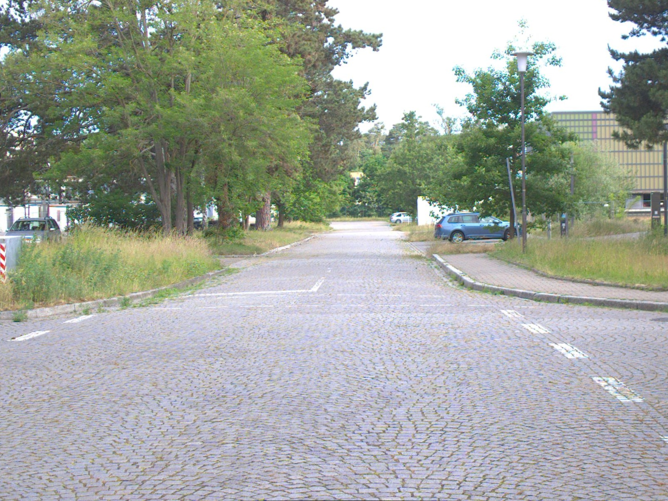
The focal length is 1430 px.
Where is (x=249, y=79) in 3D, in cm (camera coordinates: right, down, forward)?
(-308, -625, 5243)

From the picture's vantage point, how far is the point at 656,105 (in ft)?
125

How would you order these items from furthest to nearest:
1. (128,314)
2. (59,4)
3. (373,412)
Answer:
(59,4)
(128,314)
(373,412)

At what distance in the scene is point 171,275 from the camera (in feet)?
94.4

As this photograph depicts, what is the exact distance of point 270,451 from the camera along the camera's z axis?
8.54m

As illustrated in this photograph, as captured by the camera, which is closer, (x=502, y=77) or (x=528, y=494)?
(x=528, y=494)

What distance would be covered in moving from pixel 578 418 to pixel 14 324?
1112 centimetres

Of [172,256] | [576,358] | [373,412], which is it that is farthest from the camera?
[172,256]

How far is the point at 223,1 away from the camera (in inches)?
2129

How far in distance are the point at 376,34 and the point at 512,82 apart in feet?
52.5

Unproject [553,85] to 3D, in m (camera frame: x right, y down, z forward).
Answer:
(7.34, -5.47, 47.71)

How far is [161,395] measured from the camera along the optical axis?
445 inches

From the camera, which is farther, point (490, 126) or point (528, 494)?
point (490, 126)

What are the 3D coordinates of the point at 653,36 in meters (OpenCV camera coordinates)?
(9.05, -6.03, 40.46)

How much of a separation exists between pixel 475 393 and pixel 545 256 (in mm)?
21946

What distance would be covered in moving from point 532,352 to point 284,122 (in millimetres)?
39931

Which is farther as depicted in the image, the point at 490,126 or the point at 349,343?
the point at 490,126

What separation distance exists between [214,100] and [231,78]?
233 centimetres

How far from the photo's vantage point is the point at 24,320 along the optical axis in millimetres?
20095

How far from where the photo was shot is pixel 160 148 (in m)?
58.9

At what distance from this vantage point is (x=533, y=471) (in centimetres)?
805

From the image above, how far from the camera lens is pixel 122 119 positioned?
56.5 metres

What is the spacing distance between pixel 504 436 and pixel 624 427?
2.97 feet
